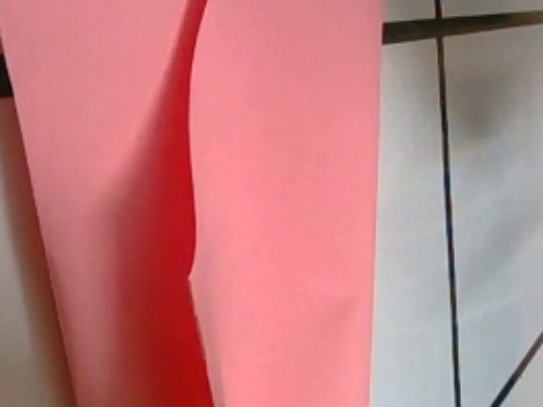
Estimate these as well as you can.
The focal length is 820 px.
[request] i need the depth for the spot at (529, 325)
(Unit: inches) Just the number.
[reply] 9.9
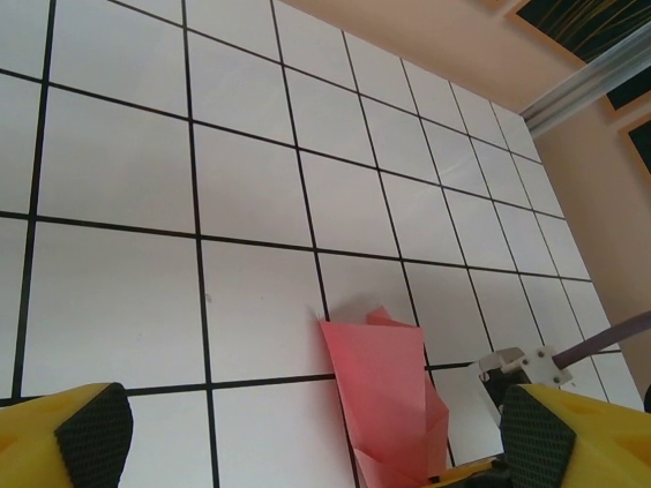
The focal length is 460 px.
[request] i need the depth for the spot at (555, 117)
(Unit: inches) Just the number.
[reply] 31.2
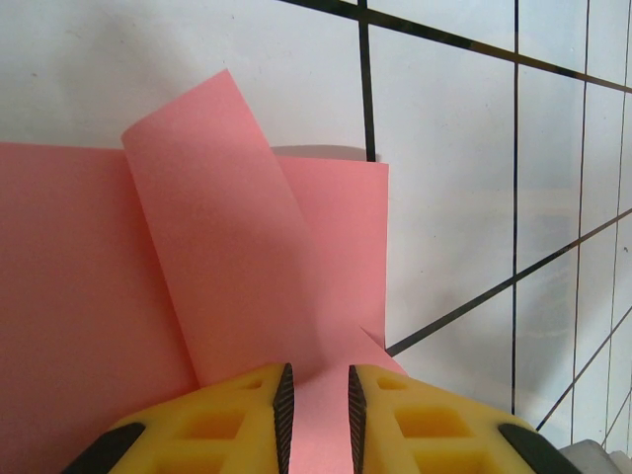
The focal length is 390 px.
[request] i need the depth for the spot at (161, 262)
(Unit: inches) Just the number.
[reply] 2.8
